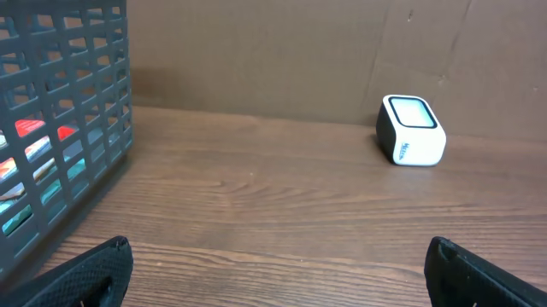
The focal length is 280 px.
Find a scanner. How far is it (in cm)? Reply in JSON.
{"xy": [411, 130], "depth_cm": 46.5}
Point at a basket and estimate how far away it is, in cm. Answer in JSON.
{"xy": [51, 128], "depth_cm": 23.8}
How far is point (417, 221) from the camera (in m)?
0.36
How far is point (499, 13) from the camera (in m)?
0.50
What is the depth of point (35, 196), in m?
0.23
